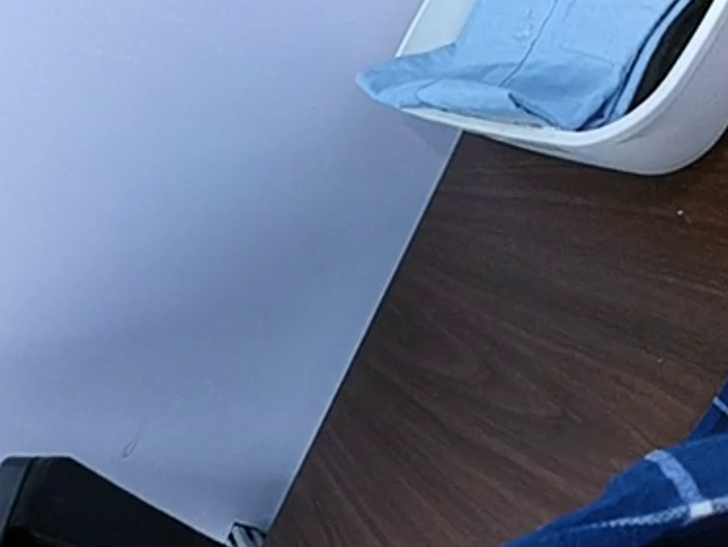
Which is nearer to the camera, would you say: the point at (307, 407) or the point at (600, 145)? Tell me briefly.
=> The point at (600, 145) sits closer.
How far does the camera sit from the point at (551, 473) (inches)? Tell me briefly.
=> The point at (551, 473) sits about 14.2 in away.
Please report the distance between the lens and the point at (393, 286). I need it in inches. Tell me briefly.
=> Roughly 23.4 in from the viewpoint.
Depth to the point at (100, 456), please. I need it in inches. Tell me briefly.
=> It's about 22.7 in away.
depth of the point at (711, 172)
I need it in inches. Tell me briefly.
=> 13.7 in from the camera.
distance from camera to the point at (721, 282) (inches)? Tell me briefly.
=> 12.4 in from the camera.
